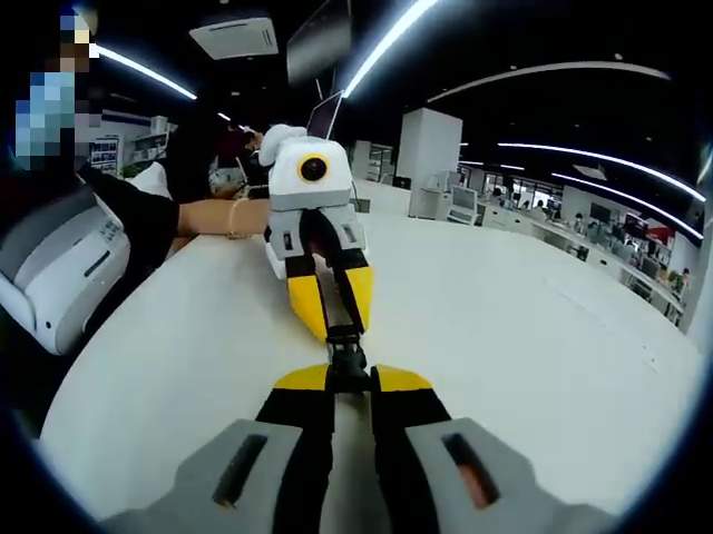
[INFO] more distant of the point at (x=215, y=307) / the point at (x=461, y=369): The point at (x=215, y=307)
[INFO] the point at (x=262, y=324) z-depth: 16.9 cm
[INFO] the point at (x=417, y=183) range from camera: 447.4 cm
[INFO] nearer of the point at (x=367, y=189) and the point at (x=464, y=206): The point at (x=367, y=189)
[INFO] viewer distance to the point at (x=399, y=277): 27.1 cm
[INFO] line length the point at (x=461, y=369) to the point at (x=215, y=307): 20.1 cm
